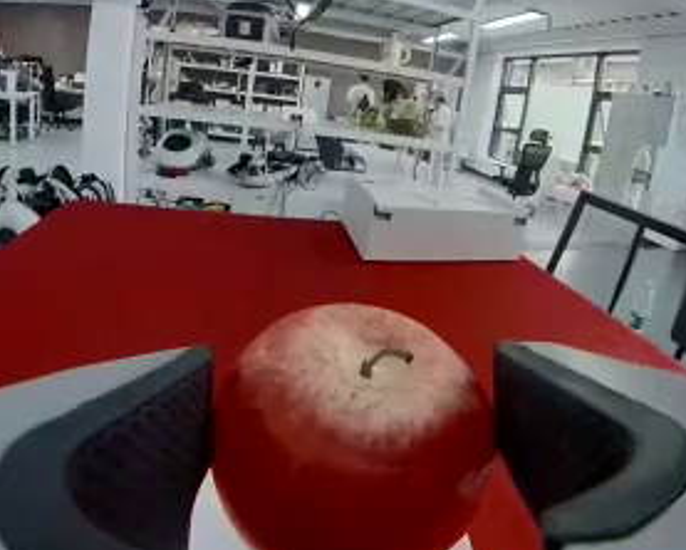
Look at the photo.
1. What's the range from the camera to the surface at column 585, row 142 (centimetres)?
462.0 cm
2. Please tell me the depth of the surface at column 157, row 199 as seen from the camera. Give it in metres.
2.610 m
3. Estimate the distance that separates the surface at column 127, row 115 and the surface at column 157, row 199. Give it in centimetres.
90.0 cm
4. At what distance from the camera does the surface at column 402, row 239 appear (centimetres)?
48.2 cm
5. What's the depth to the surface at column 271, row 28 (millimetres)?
1853 mm
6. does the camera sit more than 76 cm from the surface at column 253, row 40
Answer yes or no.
yes
